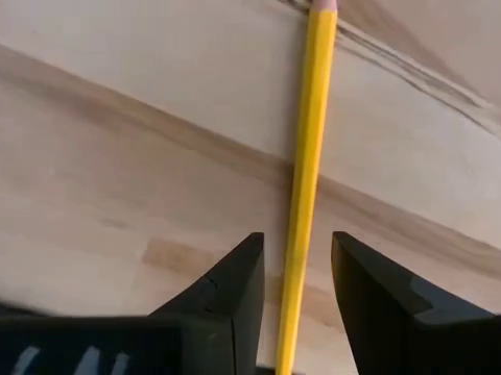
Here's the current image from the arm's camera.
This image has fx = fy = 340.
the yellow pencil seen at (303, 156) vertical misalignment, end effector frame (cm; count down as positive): -2.7
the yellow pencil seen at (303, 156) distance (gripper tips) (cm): 2.9
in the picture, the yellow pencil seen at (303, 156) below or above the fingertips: above
